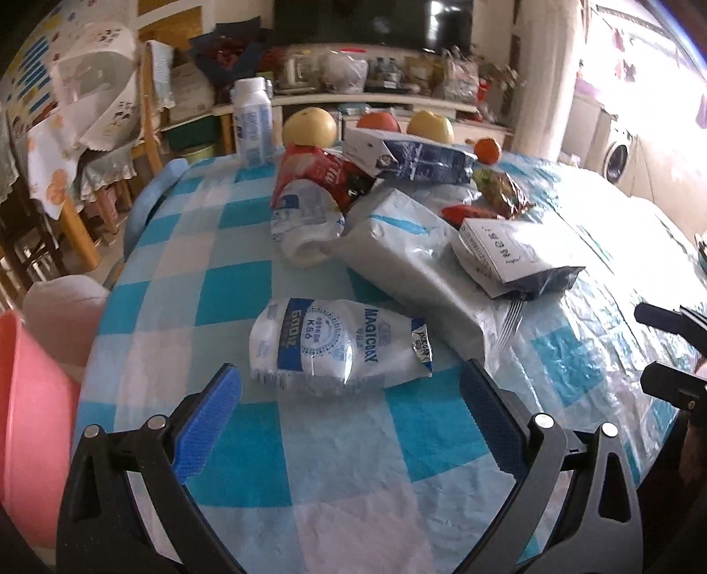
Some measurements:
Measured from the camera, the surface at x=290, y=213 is 22 centimetres away.
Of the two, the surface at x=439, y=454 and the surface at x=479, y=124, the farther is the surface at x=479, y=124.
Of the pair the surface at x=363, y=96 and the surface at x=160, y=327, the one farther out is the surface at x=363, y=96.
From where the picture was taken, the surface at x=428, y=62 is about 116 centimetres away.
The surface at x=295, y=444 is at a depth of 11 centimetres.
